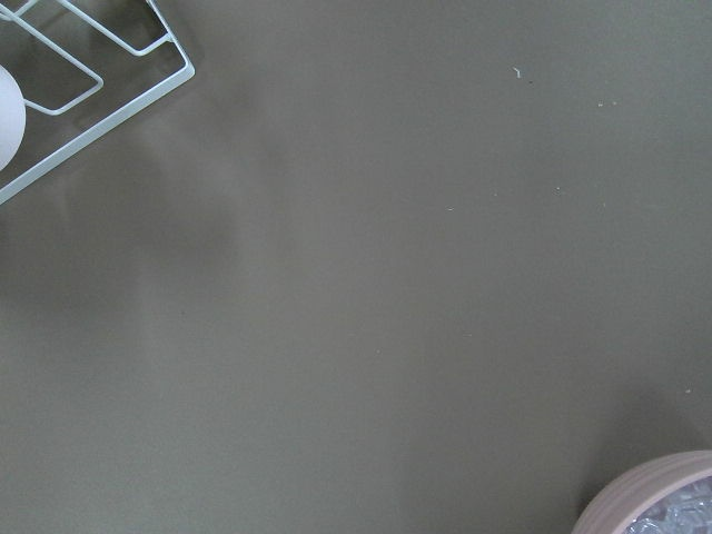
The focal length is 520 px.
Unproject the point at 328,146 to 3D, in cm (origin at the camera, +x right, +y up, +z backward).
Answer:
(-1.9, 8.5, -35.6)

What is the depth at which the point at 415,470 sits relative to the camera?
1.142ft

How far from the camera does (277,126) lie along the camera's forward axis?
35.7 cm

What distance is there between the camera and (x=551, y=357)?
0.347 metres

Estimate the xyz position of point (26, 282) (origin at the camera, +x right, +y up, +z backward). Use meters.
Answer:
(-0.230, -0.008, -0.360)

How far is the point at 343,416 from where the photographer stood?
13.80 inches

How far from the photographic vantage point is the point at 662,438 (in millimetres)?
344

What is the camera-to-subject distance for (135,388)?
0.355 m

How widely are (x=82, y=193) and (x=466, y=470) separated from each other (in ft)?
1.065

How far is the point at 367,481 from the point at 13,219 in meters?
0.305

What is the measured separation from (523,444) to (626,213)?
0.559 ft

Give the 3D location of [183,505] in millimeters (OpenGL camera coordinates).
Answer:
(-118, -161, -352)

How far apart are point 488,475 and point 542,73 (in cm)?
27.4

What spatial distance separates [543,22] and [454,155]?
110 millimetres

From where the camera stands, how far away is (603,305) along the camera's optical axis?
0.347 meters

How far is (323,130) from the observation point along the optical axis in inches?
14.02

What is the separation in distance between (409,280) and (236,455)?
16.7 centimetres

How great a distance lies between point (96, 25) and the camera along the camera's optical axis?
0.308 m
